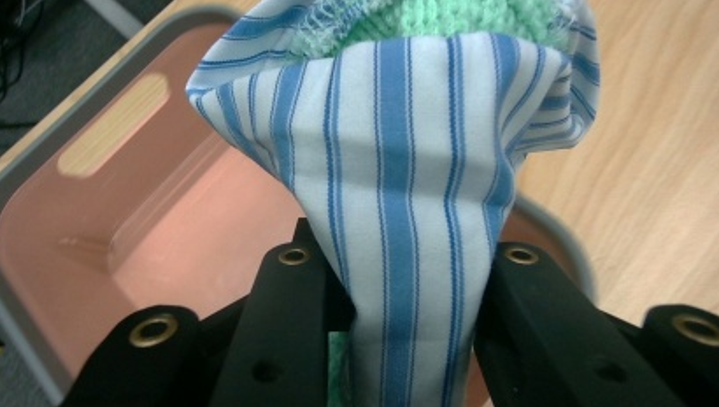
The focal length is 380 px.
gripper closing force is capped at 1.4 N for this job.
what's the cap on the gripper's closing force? the closing force is capped at 1.4 N.
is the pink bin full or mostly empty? the part of the bin in view looks mostly empty.
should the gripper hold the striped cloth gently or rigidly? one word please gently
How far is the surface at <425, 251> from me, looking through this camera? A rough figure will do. 7 cm
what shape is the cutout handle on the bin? a long rounded slot
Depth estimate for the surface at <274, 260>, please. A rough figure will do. 8 cm
